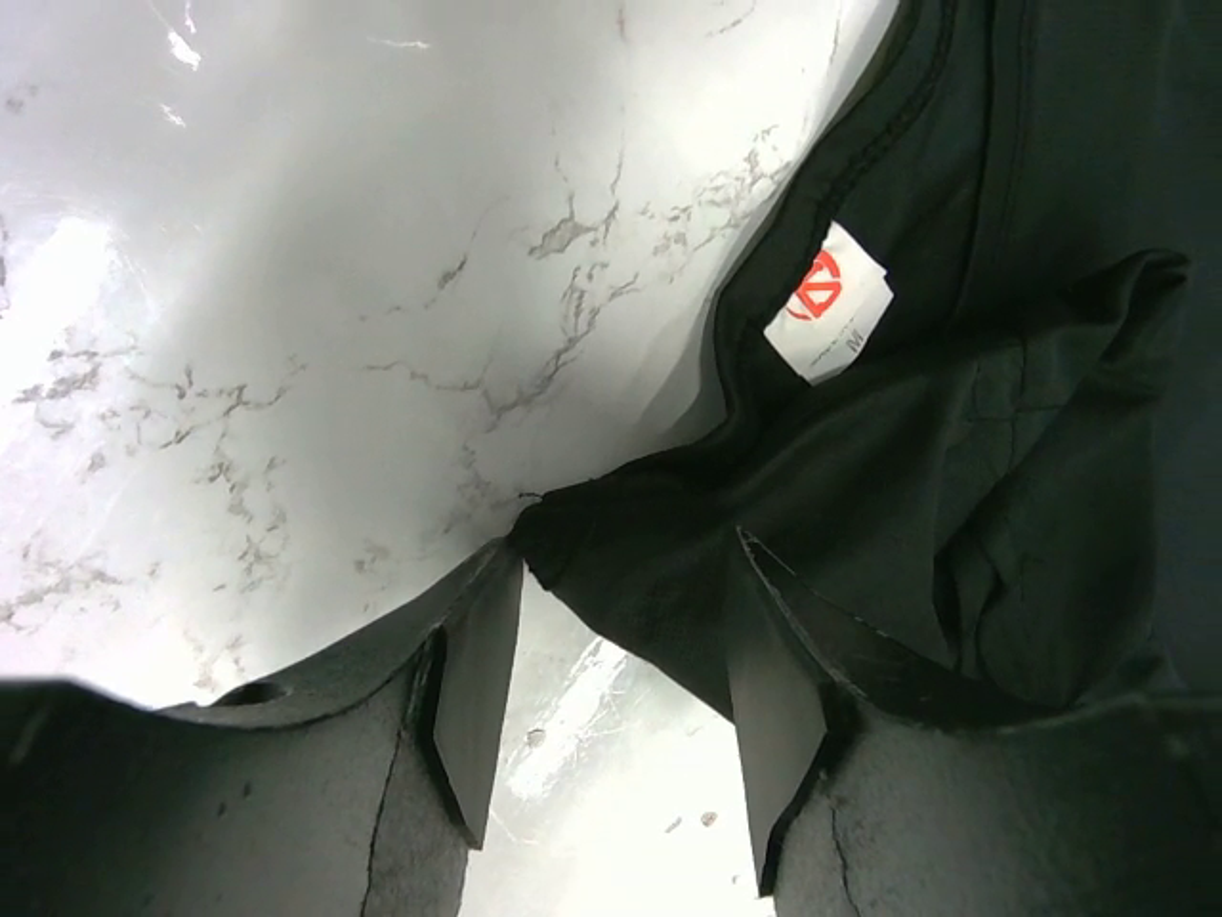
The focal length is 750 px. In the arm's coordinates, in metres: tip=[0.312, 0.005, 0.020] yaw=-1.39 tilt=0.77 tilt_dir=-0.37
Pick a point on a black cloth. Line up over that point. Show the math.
Black cloth: at (961, 488)
Going straight down, the gripper lands at: (601, 545)
Error right in the image ≈ 0.095 m
Error up in the image ≈ 0.003 m
Image right, in the arm's axes = (cos(yaw), sin(yaw)) = (cos(-1.39), sin(-1.39)) = (0.180, -0.984)
Image up, in the arm's axes = (-sin(yaw), cos(yaw)) = (0.984, 0.180)
Move = error right × image right + error up × image up = 0.095 × (0.180, -0.984) + 0.003 × (0.984, 0.180) = (0.020, -0.093) m
Goal = tip + move = (0.312, 0.005) + (0.020, -0.093) = (0.332, -0.088) m
Length of the move = √(0.020² + (-0.093)²) = 0.095 m
Lined up already (within 0.02 m)? 0.095 ≥ 0.02, so no
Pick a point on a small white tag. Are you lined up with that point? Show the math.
Small white tag: at (829, 316)
Going straight down, the gripper lands at: (601, 545)
Error right in the image ≈ 0.053 m
Error up in the image ≈ 0.045 m
Image right, in the arm's axes = (cos(yaw), sin(yaw)) = (cos(-1.39), sin(-1.39)) = (0.180, -0.984)
Image up, in the arm's axes = (-sin(yaw), cos(yaw)) = (0.984, 0.180)
Move = error right × image right + error up × image up = 0.053 × (0.180, -0.984) + 0.045 × (0.984, 0.180) = (0.054, -0.044) m
Goal = tip + move = (0.312, 0.005) + (0.054, -0.044) = (0.366, -0.039) m
Length of the move = √(0.054² + (-0.044)²) = 0.070 m
Lined up (within 0.02 m)? 0.070 ≥ 0.02, so no
